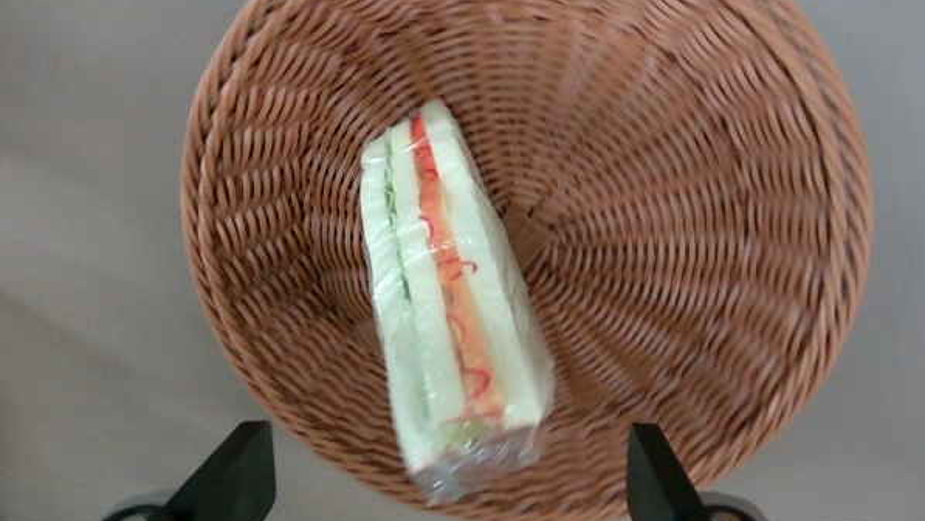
- Based on the wrist camera, what up or down move of the end effector aligns it with the sandwich?
- 18 millimeters up.
- How much lateral travel brings the tool tip in line with the sandwich?
- 5 millimeters to the left.
- sideways + vertical offset from gripper axis to the basket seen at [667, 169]
- 90 millimeters to the right, 64 millimeters up.
- i need the depth for the sandwich
- About 216 millimeters.
